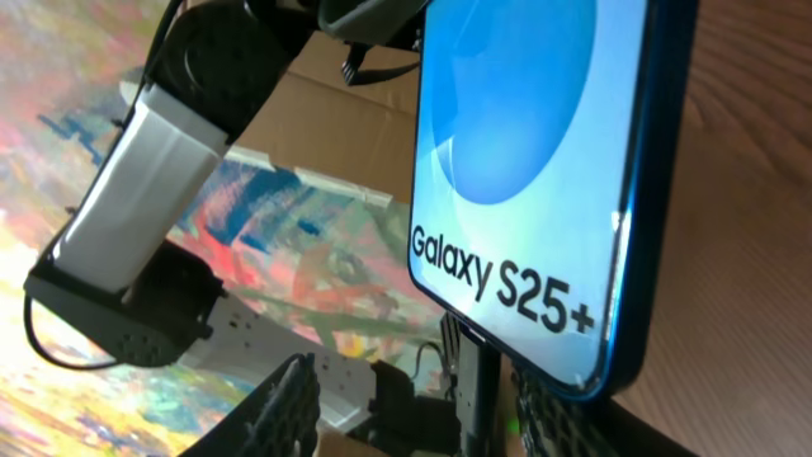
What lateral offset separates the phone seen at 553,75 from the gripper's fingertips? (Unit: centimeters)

right: 2.4 cm

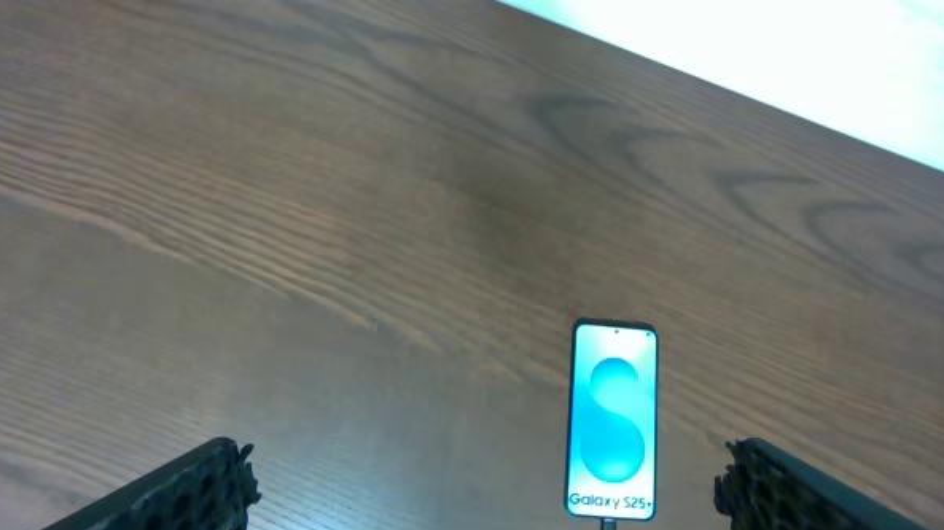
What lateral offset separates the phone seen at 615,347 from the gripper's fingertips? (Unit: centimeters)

right: 11.4 cm

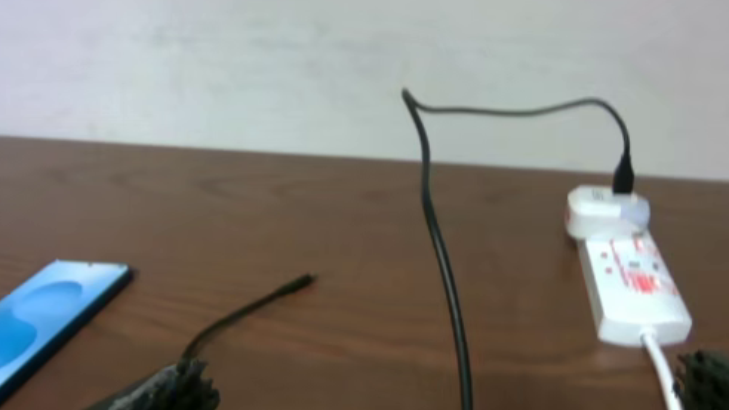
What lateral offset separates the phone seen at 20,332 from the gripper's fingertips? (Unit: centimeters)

left: 29.1 cm

